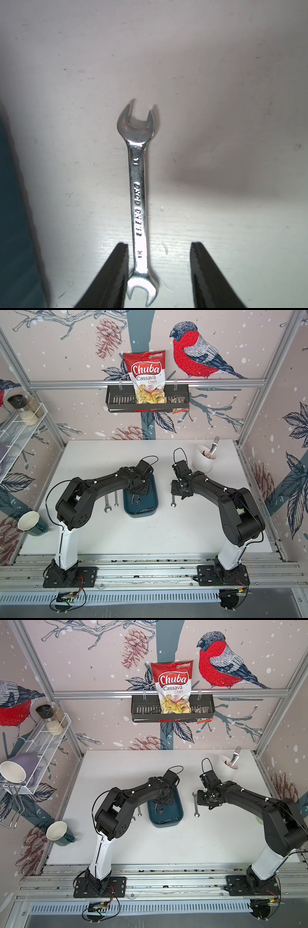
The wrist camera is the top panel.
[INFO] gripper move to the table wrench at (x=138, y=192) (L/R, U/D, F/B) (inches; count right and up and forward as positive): (-0.6, 0.1, 1.7)
